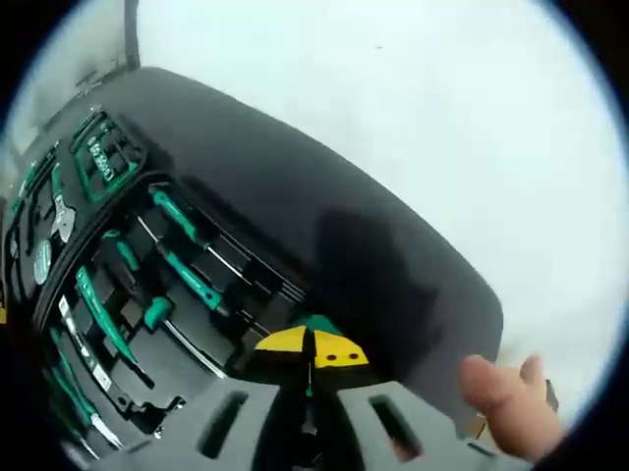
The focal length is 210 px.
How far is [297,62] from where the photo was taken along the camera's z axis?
20.8 centimetres

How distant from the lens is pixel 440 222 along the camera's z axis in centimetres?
25.3

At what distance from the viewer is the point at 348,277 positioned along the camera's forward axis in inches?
7.02

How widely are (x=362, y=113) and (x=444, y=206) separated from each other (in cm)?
16.1

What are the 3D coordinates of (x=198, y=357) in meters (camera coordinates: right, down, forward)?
(-0.079, 0.083, 0.108)

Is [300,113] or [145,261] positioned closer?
[145,261]

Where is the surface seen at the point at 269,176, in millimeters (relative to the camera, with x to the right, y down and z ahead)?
(-46, -64, 210)

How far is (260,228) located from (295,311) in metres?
0.077

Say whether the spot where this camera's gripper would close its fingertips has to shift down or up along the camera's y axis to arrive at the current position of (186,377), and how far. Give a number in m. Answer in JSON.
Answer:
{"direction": "down", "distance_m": 0.042}

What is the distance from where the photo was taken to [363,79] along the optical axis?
0.185 metres

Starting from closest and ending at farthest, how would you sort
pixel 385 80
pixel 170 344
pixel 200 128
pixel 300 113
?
pixel 170 344
pixel 385 80
pixel 200 128
pixel 300 113

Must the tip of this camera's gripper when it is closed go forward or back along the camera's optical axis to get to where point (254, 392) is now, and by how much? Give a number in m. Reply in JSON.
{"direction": "back", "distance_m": 0.077}

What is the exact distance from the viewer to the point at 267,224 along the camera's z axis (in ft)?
0.590

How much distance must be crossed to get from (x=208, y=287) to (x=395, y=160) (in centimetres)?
25.0

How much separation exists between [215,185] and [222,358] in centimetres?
15.4

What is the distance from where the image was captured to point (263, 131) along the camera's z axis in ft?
0.812

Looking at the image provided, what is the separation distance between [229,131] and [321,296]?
0.750ft

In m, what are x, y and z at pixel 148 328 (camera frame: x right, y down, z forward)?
(-0.120, 0.067, 0.104)

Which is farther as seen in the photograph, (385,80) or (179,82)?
(179,82)

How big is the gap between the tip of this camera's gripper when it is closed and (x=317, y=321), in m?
0.009

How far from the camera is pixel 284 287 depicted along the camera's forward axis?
148 mm

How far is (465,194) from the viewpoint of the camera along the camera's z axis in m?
0.201

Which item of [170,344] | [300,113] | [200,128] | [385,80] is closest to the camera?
[170,344]

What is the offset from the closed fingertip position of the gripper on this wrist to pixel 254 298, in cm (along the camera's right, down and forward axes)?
(-5.4, -1.1, 1.2)

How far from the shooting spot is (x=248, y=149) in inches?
8.74

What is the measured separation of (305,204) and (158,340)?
17.8 cm

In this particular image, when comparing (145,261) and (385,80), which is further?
(385,80)
